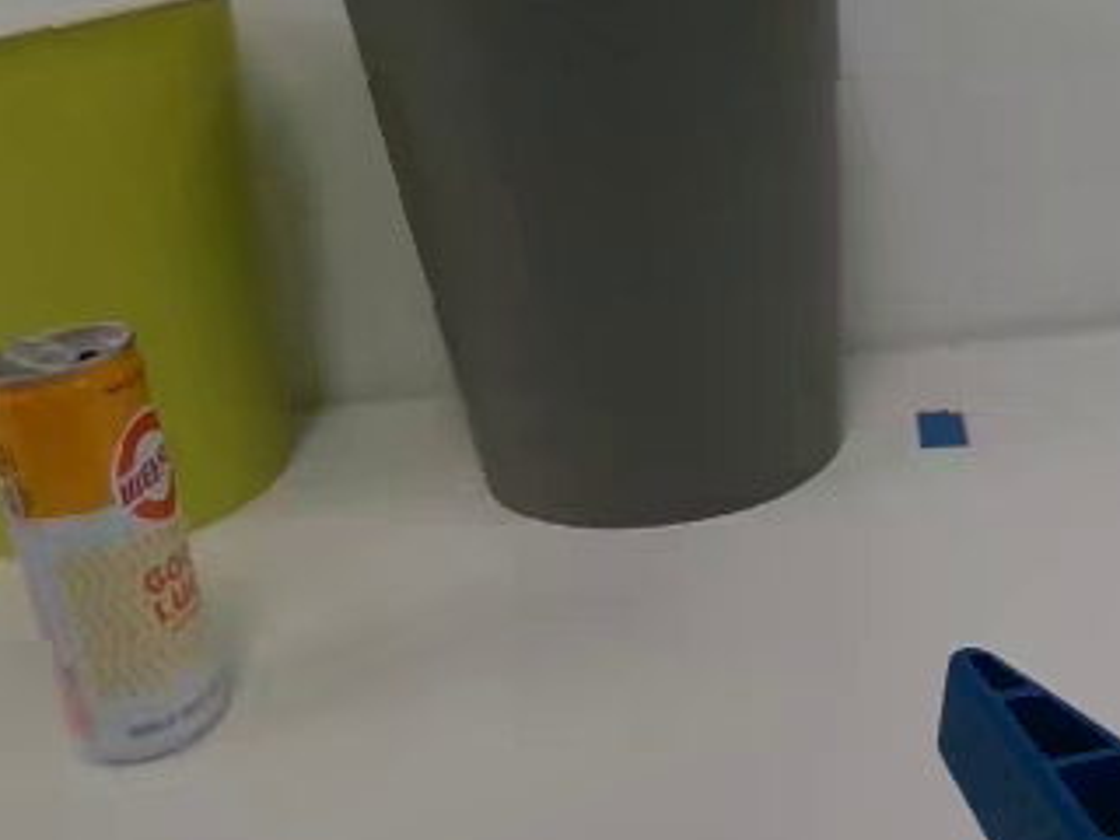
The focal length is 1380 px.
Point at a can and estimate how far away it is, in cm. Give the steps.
Location: (113, 558)
Edge pixels: (43, 333), (164, 753)
Size in pixels = √((164 - 43)² + (753 - 333)²) = 437 px
Real size ≈ 13.9 cm
Distance = focal length · real size / size in pixels = 1380 · 13.9 / 437 = 43.9 cm
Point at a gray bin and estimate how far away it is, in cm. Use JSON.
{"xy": [621, 236], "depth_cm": 49.5}
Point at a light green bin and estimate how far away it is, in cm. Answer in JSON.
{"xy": [43, 215], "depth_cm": 55.1}
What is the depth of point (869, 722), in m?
0.392
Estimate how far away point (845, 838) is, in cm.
34.7
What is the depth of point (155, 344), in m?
0.587
